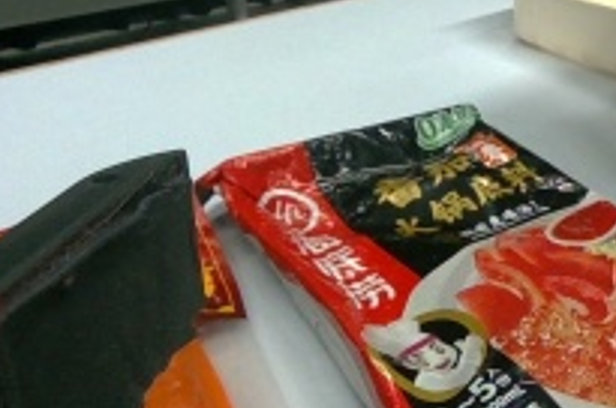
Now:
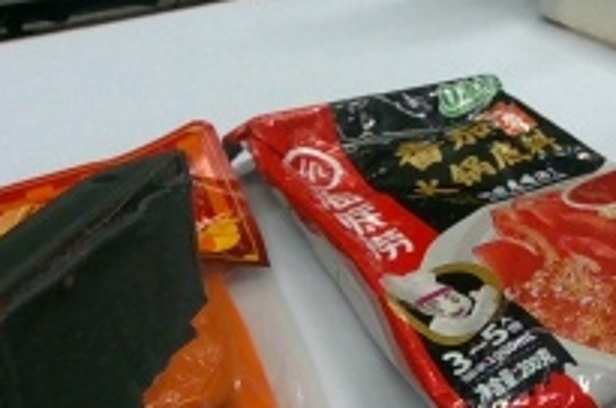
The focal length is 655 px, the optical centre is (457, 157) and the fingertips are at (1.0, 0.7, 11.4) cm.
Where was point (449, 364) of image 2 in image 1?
out of view
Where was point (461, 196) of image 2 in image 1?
[442, 235]
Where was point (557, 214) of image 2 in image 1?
[541, 252]
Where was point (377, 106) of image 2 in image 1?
[353, 142]
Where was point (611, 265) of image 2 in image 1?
[599, 307]
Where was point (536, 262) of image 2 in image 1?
[522, 307]
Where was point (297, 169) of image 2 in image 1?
[272, 212]
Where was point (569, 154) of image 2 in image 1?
[551, 186]
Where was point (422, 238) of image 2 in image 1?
[403, 283]
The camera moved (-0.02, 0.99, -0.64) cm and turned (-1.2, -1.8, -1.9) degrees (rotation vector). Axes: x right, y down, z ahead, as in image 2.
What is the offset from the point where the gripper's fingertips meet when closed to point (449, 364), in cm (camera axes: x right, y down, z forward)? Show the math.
Match in image 1: out of view, so can't triangulate
Estimated depth ≈ 18.1 cm
Right of the camera = (x - centre x) × depth / focal length = (449 - 457) × 18.1 / 655 = -0.2 cm
Down from the camera = (y - centre y) × depth / focal length = (364 - 157) × 18.1 / 655 = 5.7 cm
Offset = (right, down, depth) - fingertips = (-0.2, 5.7, 18.1) - (1.0, 0.7, 11.4) = (-1.2, 5.0, 6.7) cm
Would closing now pinch that exact spot? no
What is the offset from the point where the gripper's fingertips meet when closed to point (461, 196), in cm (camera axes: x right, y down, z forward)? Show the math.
Match in image 1: (442, 235)
Lens distortion: small
Corrected for the turn = (442, 235) rotated by (1.2, 1.8, 1.9) degrees = (460, 221)
Parallax in y = 221 - 196 = 25 px
Pixels from centre = 221 - 157 = 64 px
Depth = (focal length × move down - pixels from centre × move ahead) / parallax = (655 × 0.99 - 64 × (-0.64)) / 25 = (648.45 - (-40.96)) / 25 = 689.41 / 25 = 27.6 cm
Right of the camera = (x - centre x) × depth / focal length = (461 - 457) × 27.6 / 655 = 0.2 cm
Down from the camera = (y - centre y) × depth / focal length = (196 - 157) × 27.6 / 655 = 1.6 cm
Offset = (right, down, depth) - fingertips = (0.2, 1.6, 27.6) - (1.0, 0.7, 11.4) = (-0.8, 0.9, 16.2) cm
Would closing now pinch that exact spot? no
